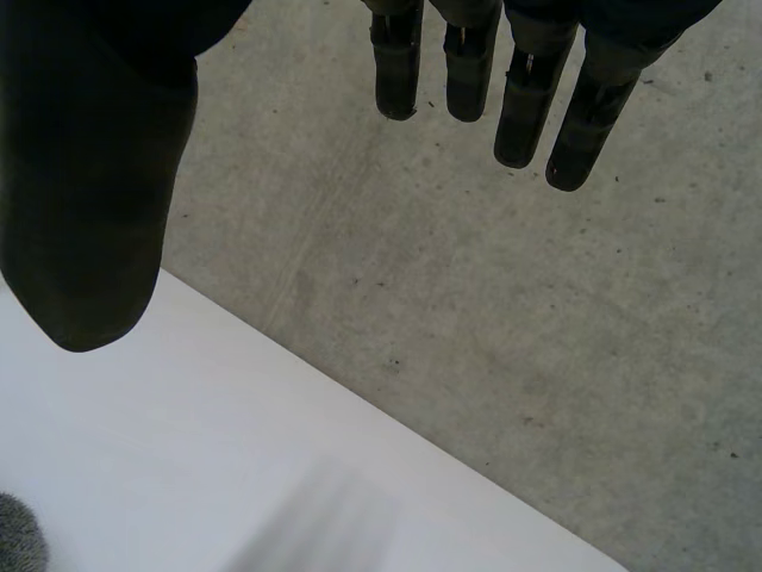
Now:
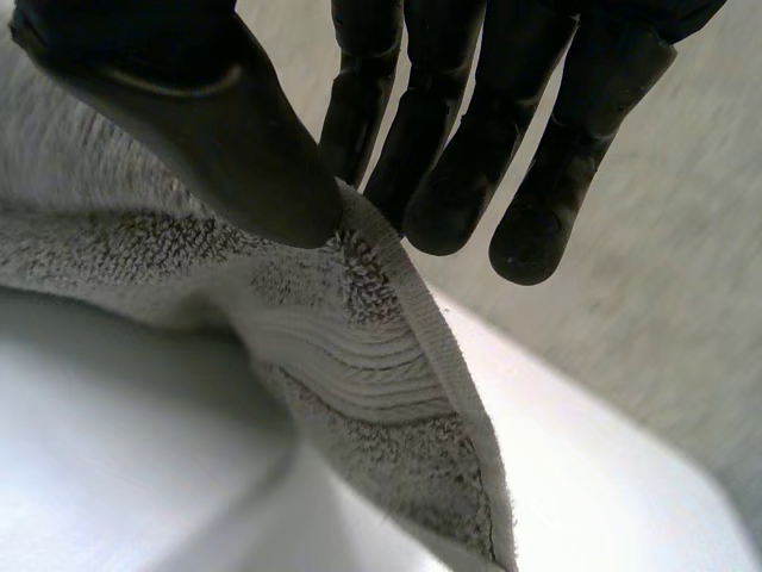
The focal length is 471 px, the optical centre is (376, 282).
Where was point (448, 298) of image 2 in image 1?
[389, 414]
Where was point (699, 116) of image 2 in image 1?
[605, 253]
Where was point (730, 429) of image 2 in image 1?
[652, 533]
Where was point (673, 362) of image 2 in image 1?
[599, 473]
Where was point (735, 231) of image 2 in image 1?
[642, 355]
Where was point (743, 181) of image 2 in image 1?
[645, 311]
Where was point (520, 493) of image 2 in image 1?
out of view
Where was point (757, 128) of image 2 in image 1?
[652, 266]
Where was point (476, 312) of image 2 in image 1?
[417, 428]
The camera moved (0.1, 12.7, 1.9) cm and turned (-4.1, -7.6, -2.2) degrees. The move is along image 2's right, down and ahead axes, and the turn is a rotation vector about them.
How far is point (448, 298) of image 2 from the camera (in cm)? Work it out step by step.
In image 1: (389, 414)
Lens distortion: small
Corrected for the turn = (389, 414) rotated by (4.1, 7.6, 2.2) degrees = (447, 381)
Disparity in y = 381 − 298 = 83 px
Pixels from centre = 381 − 282 = 99 px
Depth = (focal length × move down − pixels from centre × move ahead) ÷ disparity = (471 × 12.7 − 99 × 1.9) ÷ 83 = (5981.7 − 188.1) ÷ 83 = 5793.6 ÷ 83 = 69.8 cm
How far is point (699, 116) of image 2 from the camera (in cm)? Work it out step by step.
In image 1: (605, 253)
Lens distortion: small
Corrected for the turn = (605, 253) rotated by (4.1, 7.6, 2.2) degrees = (692, 226)
Disparity in y = 226 − 116 = 110 px
Pixels from centre = 226 − 282 = -56 px
Depth = (focal length × move down − pixels from centre × move ahead) ÷ disparity = (471 × 12.7 − (-56) × 1.9) ÷ 110 = (5981.7 − (-106.4)) ÷ 110 = 6088.1 ÷ 110 = 55.3 cm
